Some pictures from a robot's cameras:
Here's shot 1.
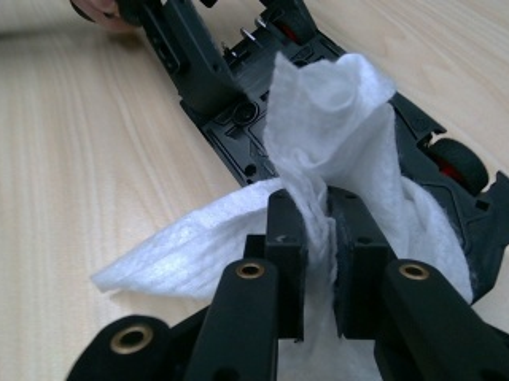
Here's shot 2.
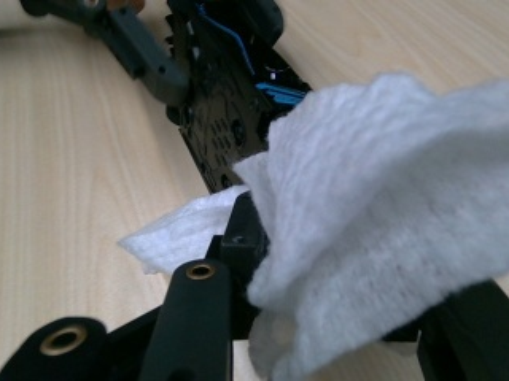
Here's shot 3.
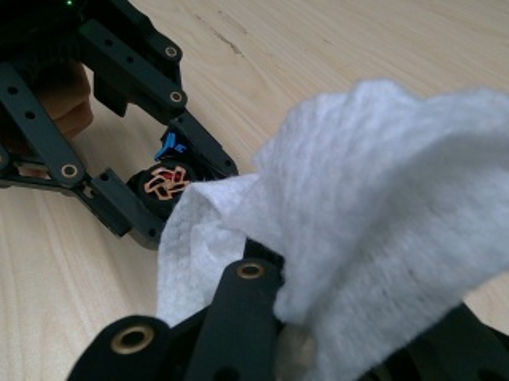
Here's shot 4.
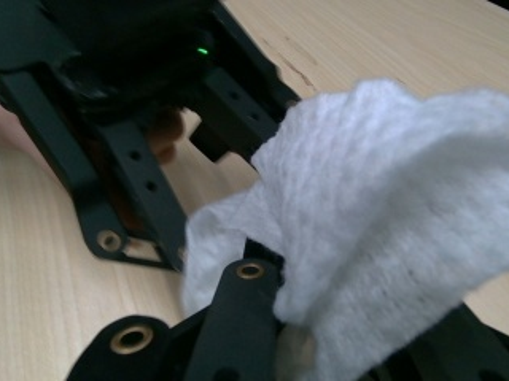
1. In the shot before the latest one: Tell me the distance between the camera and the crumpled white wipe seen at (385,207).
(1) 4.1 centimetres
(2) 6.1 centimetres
(2)
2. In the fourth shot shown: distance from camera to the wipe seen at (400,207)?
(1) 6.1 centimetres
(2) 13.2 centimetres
(1)
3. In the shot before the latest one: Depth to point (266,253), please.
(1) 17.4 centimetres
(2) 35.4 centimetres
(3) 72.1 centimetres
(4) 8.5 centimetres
(4)
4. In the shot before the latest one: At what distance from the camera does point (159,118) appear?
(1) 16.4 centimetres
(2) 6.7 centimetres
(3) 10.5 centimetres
(1)
